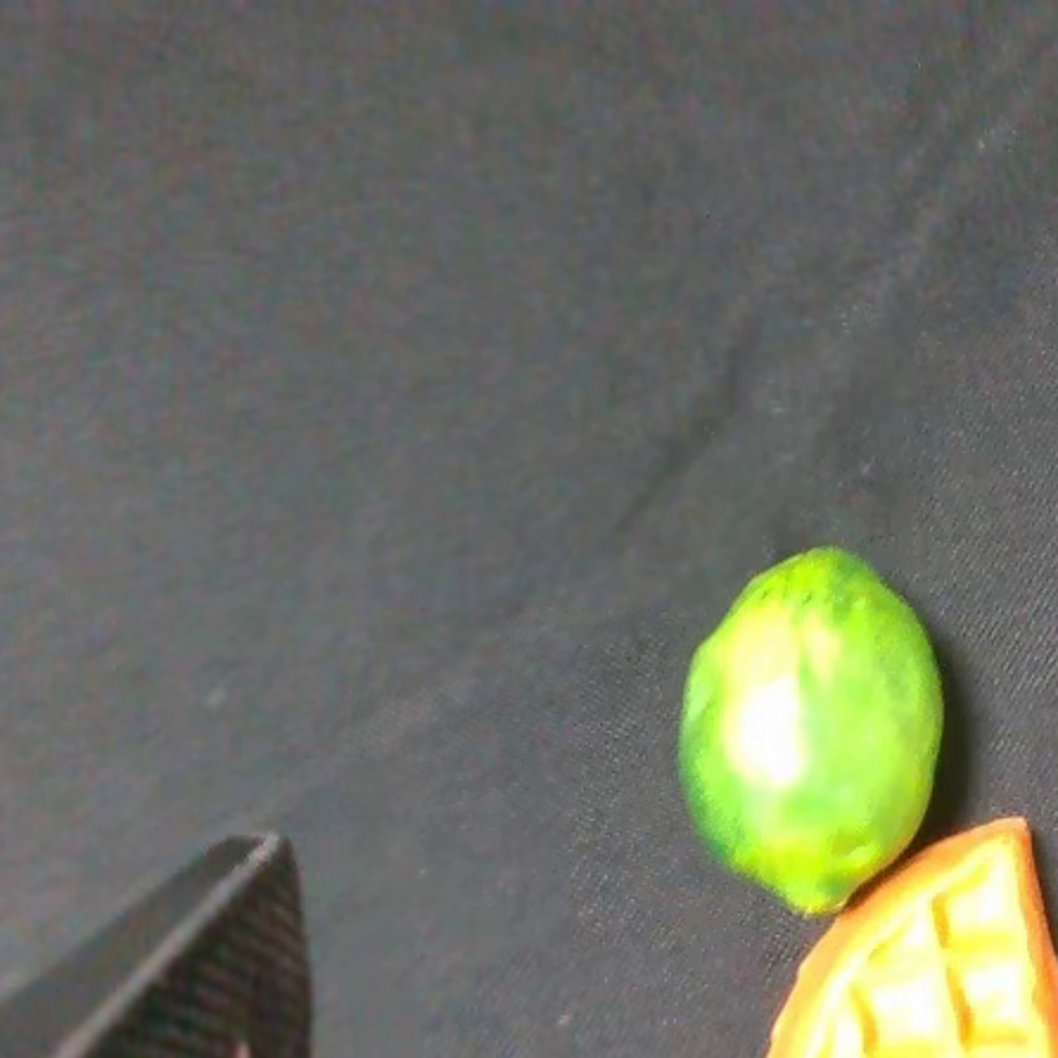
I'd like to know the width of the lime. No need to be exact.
Roughly 7 centimetres
